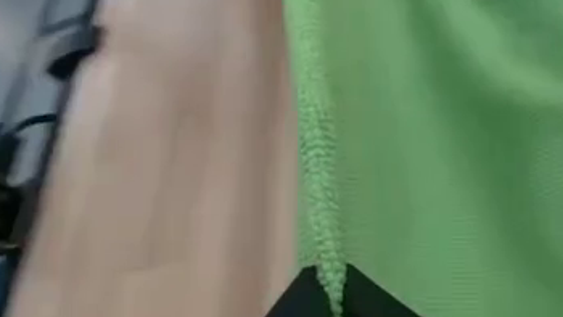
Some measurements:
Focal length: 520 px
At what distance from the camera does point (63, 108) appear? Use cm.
38.6cm
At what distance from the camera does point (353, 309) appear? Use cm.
8.2cm
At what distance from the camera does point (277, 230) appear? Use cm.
24.4cm
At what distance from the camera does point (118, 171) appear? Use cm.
32.2cm
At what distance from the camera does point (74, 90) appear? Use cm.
38.9cm
